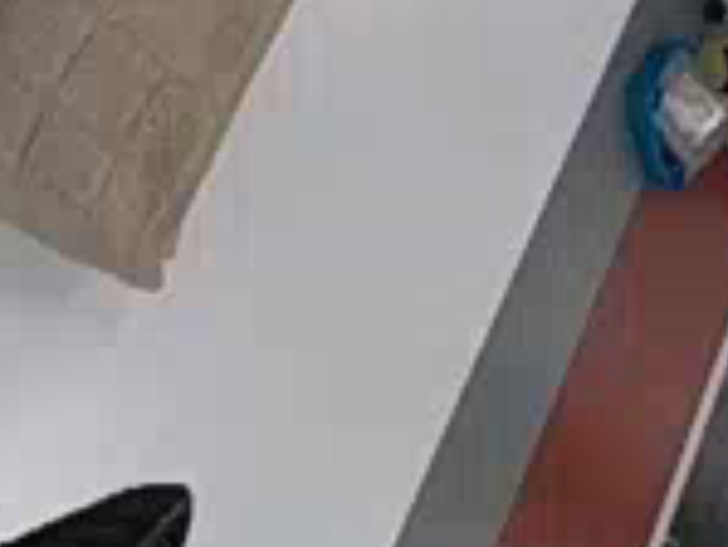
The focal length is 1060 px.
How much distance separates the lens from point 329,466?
19.43 inches

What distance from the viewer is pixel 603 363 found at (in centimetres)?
250.1

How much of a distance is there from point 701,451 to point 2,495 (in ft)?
10.041

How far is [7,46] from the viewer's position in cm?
31.7

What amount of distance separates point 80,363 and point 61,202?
7.2 cm

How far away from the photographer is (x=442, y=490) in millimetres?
2089

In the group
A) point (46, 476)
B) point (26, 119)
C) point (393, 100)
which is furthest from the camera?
point (393, 100)

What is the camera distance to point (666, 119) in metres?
2.257

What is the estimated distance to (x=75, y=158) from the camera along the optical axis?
0.338 meters

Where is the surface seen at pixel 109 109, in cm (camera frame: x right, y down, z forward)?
(-7.4, -5.0, 34.4)

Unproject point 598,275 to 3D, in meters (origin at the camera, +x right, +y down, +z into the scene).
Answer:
(0.534, 0.006, 2.368)

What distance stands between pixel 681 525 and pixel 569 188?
1.457 meters

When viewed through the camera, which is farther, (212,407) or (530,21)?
(530,21)

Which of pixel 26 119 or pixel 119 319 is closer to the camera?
pixel 26 119

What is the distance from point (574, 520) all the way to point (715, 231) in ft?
2.932

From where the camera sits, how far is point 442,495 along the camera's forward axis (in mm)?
2093

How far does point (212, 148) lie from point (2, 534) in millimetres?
142

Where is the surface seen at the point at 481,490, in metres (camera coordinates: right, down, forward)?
(0.247, 0.445, 2.196)

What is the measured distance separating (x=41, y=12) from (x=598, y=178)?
6.672 ft

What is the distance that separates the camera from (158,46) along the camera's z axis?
0.353m

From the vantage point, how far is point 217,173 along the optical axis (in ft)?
1.343

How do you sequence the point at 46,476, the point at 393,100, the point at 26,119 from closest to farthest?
the point at 26,119, the point at 46,476, the point at 393,100
